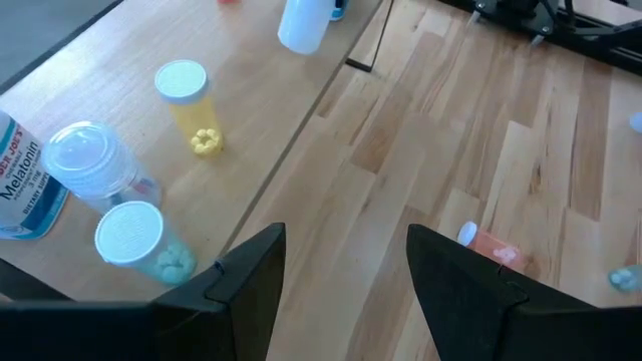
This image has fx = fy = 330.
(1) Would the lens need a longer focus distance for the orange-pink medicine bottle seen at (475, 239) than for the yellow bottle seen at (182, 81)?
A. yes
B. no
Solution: A
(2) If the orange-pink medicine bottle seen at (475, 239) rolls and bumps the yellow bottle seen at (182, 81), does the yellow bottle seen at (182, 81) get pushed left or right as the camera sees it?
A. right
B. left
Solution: B
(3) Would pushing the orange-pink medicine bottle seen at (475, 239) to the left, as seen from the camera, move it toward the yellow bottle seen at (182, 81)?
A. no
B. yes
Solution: B
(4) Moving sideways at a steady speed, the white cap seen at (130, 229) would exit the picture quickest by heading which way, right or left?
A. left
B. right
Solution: A
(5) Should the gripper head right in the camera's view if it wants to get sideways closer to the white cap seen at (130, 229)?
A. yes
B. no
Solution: B
